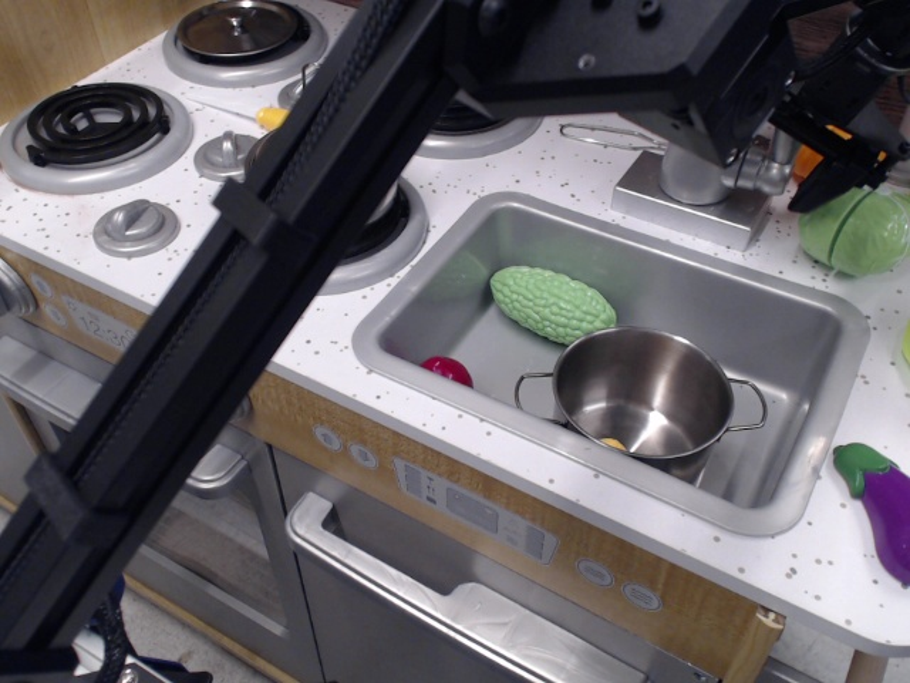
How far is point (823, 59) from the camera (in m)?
0.459
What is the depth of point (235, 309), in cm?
18.1
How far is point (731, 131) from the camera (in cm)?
20.3
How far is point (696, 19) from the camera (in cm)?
16.7
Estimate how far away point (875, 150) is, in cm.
46.6
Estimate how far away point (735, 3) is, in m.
0.167
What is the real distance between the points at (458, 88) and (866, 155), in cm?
35.5
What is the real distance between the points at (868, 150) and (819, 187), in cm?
3.1
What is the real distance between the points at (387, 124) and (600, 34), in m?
0.048
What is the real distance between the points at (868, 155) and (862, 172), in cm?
1.0
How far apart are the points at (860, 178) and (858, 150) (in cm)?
1.6
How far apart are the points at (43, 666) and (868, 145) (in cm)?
45.3
